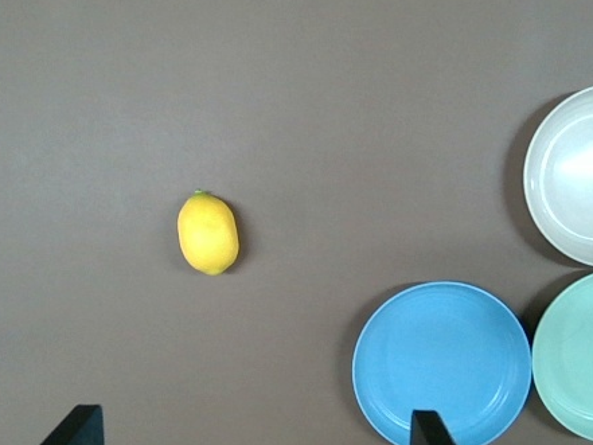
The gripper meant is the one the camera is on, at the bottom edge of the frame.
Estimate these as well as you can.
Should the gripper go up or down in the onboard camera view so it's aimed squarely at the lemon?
up

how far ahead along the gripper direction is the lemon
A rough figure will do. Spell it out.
thirty-seven centimetres

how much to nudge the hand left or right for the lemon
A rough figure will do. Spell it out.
seven centimetres to the left

